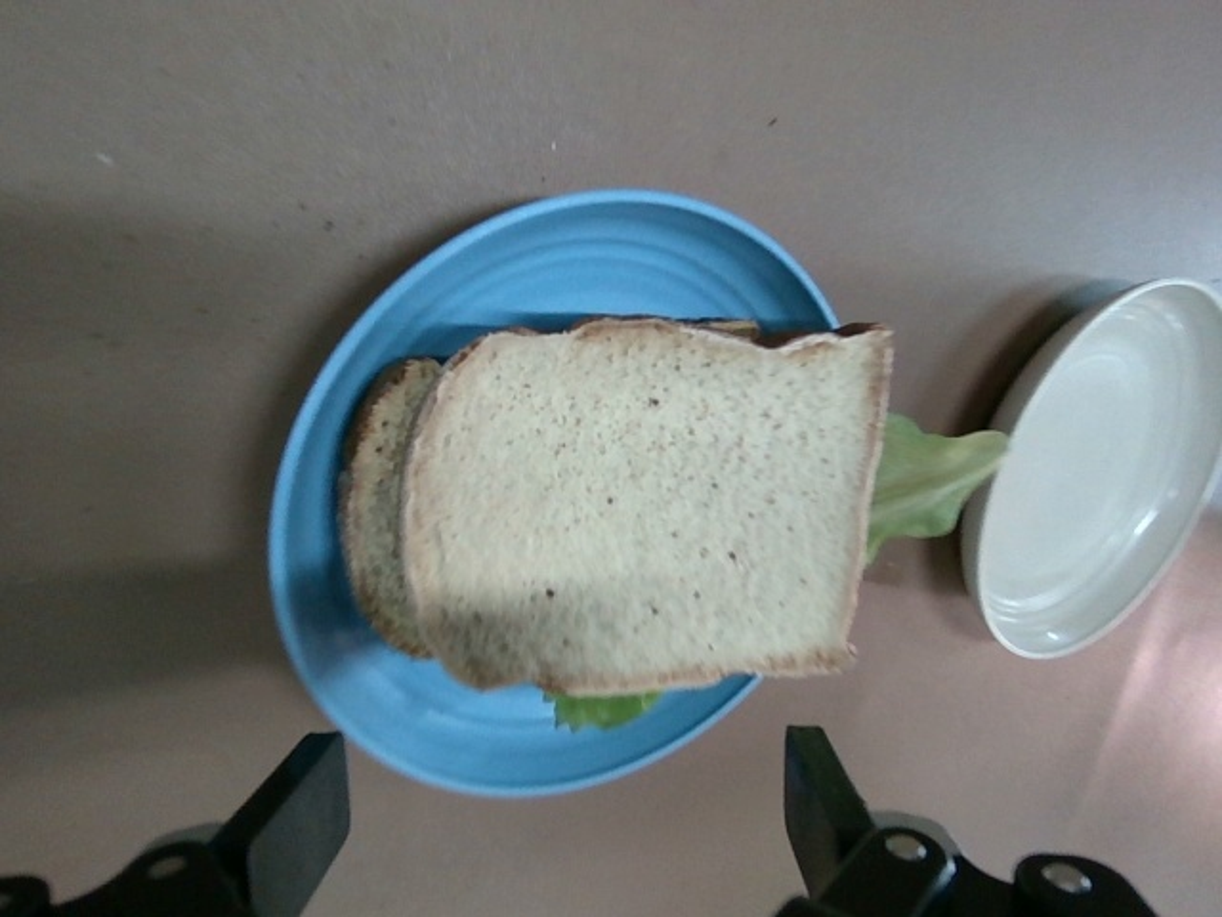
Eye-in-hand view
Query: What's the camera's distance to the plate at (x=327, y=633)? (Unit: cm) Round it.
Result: 21
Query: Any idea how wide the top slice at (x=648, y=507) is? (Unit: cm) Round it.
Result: 13
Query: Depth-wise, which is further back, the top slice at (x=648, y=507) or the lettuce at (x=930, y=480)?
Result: lettuce
